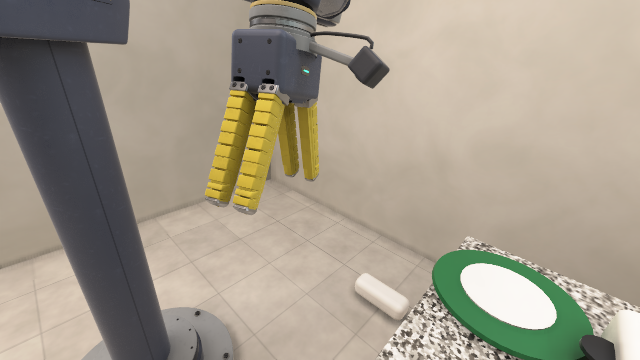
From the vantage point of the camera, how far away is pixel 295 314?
3.968ft

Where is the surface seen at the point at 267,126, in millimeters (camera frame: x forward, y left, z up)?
(226, 44, 45)

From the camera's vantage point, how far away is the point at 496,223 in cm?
128.6

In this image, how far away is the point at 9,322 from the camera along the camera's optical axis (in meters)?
1.107

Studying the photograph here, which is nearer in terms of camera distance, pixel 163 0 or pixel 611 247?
pixel 611 247

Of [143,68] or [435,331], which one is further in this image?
[143,68]

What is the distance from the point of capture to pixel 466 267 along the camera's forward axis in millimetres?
402

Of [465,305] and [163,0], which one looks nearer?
[465,305]

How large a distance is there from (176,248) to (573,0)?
2.103 m

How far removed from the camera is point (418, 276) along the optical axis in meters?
1.464

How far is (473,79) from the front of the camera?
3.906 ft

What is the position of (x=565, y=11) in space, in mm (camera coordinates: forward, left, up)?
(945, -868, 596)

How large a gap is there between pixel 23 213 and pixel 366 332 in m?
1.787

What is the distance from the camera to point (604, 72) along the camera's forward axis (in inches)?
36.29

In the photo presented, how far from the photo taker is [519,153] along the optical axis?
114.9 cm

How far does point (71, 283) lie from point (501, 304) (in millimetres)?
1767

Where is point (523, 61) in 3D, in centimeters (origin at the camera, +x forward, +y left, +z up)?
(105.9, -80.6, 46.9)

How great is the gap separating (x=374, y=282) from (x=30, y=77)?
1310 mm

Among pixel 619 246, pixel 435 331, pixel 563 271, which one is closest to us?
pixel 435 331

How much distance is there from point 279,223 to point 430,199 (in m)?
0.989

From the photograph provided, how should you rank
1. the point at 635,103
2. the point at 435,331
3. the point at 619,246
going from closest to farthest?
the point at 435,331
the point at 635,103
the point at 619,246

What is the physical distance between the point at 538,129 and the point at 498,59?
33.0cm

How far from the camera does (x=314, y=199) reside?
85.30 inches
